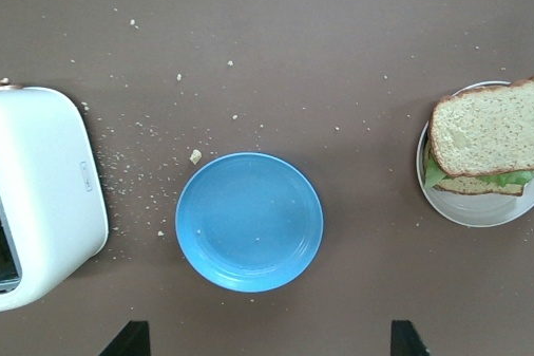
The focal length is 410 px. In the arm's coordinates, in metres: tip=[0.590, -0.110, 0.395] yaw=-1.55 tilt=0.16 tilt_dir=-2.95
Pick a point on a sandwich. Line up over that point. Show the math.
Sandwich: pixel (488, 146)
Going straight down, the gripper lands at: (281, 148)
Offset right in the picture ≈ 0.255 m
Offset up in the picture ≈ 0.007 m
Picture right, in the arm's axes = (cos(yaw), sin(yaw)) = (cos(-1.55), sin(-1.55)) = (0.021, -1.000)
Picture up, in the arm's axes = (-sin(yaw), cos(yaw)) = (1.000, 0.021)
Move = offset right × picture right + offset up × picture up = 0.255 × (0.021, -1.000) + 0.007 × (1.000, 0.021) = (0.012, -0.255) m
New position = tip + move = (0.590, -0.110) + (0.012, -0.255) = (0.602, -0.365) m
Length of the move = √(0.012² + (-0.255)²) = 0.255 m
Lined up to begin with (within 0.02 m)? 0.255 ≥ 0.02, so no
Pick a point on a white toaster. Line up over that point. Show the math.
White toaster: pixel (31, 202)
Going straight down, the gripper lands at: (281, 148)
Offset right in the picture ≈ -0.245 m
Offset up in the picture ≈ -0.017 m
Picture right, in the arm's axes = (cos(yaw), sin(yaw)) = (cos(-1.55), sin(-1.55)) = (0.021, -1.000)
Picture up, in the arm's axes = (-sin(yaw), cos(yaw)) = (1.000, 0.021)
Move = offset right × picture right + offset up × picture up = -0.245 × (0.021, -1.000) + (-0.017) × (1.000, 0.021) = (-0.022, 0.245) m
New position = tip + move = (0.590, -0.110) + (-0.022, 0.245) = (0.568, 0.135) m
Length of the move = √((-0.022)² + 0.245²) = 0.246 m
Lined up to begin with (within 0.02 m)? 0.246 ≥ 0.02, so no
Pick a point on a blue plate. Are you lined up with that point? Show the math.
Blue plate: pixel (248, 222)
Going straight down, the gripper lands at: (281, 148)
Offset right in the picture ≈ -0.049 m
Offset up in the picture ≈ -0.100 m
Picture right, in the arm's axes = (cos(yaw), sin(yaw)) = (cos(-1.55), sin(-1.55)) = (0.021, -1.000)
Picture up, in the arm's axes = (-sin(yaw), cos(yaw)) = (1.000, 0.021)
Move = offset right × picture right + offset up × picture up = -0.049 × (0.021, -1.000) + (-0.100) × (1.000, 0.021) = (-0.101, 0.047) m
New position = tip + move = (0.590, -0.110) + (-0.101, 0.047) = (0.489, -0.063) m
Length of the move = √((-0.101)² + 0.047²) = 0.111 m
Lined up (within 0.02 m)? 0.111 ≥ 0.02, so no
